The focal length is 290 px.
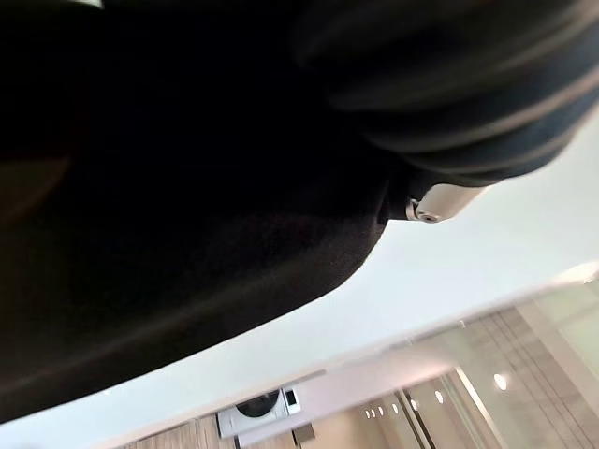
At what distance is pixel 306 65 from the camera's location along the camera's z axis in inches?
2.44

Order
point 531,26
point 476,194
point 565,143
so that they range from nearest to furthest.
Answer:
point 531,26, point 565,143, point 476,194

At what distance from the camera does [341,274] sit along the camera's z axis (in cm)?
9.4

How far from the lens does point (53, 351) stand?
2.75 inches

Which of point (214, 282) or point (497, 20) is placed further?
point (214, 282)

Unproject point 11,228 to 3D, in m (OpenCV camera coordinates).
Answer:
(-0.063, -0.003, 0.062)

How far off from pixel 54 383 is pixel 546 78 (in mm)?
130

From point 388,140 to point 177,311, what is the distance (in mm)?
67

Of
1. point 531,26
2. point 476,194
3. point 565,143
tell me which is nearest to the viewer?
point 531,26

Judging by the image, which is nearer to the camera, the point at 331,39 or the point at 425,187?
the point at 331,39

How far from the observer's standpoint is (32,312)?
2.59 inches

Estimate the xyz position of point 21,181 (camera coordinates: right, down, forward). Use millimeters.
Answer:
(-59, -12, 60)

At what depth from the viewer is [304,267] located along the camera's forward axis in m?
0.085

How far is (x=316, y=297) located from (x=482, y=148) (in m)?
0.063

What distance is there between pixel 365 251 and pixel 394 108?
0.045m

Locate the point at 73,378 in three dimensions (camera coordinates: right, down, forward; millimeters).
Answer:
(-62, 37, 79)

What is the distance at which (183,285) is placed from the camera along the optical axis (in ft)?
0.245

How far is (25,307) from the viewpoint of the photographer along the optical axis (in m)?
0.065

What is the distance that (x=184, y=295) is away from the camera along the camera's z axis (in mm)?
75

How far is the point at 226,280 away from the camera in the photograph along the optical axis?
0.077m

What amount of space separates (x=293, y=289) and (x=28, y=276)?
0.206 ft

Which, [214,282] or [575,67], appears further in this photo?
[214,282]

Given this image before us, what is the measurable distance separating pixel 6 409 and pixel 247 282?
73 millimetres
